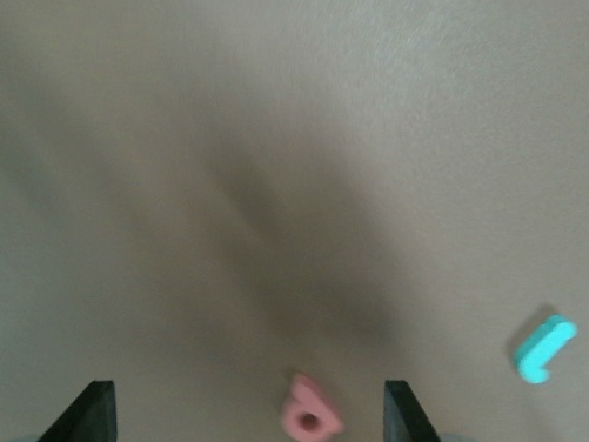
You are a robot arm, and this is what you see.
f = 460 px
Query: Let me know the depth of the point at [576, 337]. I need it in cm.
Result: 21.3cm from the camera.
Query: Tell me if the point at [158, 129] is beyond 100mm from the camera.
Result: yep
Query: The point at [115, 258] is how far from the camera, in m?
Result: Looks like 0.210m.
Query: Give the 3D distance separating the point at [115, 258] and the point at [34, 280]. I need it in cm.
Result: It comes to 4.4cm.
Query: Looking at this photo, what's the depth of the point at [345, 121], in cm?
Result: The point at [345, 121] sits about 19.0cm away.
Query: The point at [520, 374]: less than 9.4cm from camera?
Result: nope
